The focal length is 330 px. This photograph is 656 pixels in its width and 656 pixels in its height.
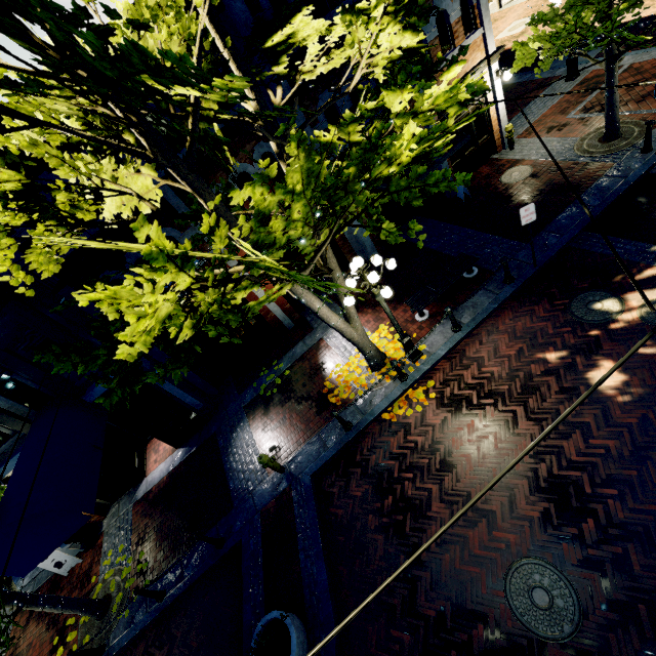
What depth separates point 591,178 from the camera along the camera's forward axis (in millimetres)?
9961

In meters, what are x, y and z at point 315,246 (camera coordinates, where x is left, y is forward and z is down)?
(0.25, 6.37, -1.58)

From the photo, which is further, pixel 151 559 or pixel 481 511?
pixel 151 559

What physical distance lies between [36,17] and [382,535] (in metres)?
8.34

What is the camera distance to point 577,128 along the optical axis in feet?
38.6

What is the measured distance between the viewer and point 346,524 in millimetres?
7426

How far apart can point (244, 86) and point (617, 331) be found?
8392 millimetres

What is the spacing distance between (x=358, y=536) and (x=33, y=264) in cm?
771

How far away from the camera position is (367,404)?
8.98 meters

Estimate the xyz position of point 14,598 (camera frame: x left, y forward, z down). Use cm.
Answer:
(734, 768, 633)

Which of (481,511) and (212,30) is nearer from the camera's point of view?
(212,30)

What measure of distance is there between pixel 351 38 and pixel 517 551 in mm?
10001

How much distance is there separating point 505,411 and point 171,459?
36.0ft

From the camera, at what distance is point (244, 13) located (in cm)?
789

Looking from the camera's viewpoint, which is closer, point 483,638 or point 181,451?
point 483,638

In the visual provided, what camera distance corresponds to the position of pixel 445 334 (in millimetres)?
9102

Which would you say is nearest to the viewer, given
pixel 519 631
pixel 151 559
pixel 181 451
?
pixel 519 631

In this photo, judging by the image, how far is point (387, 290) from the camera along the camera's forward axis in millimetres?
6746

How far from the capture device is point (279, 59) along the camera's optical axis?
7.00 meters

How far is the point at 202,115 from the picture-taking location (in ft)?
17.8

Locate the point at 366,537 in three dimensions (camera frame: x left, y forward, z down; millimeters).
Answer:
(-826, 7047, 4503)

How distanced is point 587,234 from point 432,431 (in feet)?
22.6

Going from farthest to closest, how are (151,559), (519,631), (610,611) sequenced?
(151,559) → (519,631) → (610,611)
